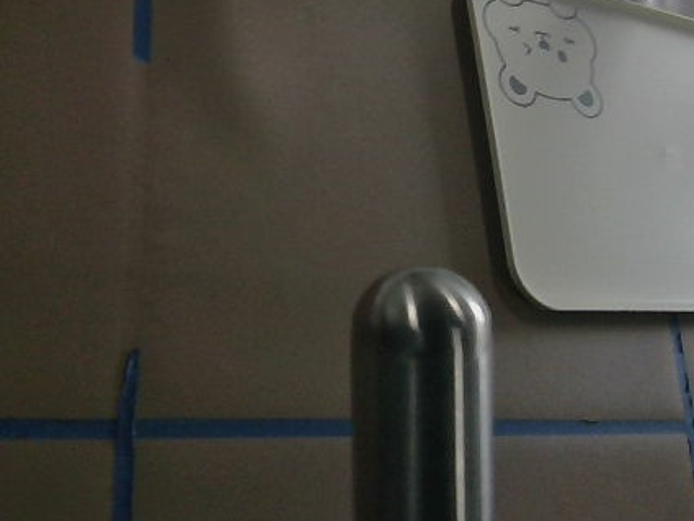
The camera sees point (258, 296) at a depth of 16.6 in.
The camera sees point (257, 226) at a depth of 16.9 in.
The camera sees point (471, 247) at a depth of 19.6 in.
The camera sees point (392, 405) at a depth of 4.5 in.
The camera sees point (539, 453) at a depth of 19.1 in.
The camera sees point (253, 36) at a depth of 18.0 in.
